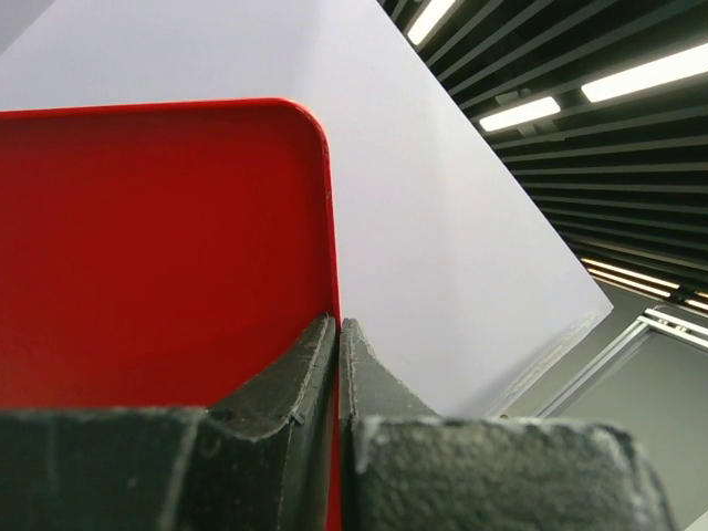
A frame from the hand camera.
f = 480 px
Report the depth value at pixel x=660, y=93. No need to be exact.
about 2361 millimetres
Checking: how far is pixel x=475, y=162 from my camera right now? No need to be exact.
about 864 millimetres
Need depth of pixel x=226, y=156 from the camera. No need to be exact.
about 140 millimetres
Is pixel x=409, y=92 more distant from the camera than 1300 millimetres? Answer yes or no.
no
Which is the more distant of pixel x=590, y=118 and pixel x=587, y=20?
pixel x=590, y=118
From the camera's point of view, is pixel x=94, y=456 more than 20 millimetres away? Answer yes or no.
yes
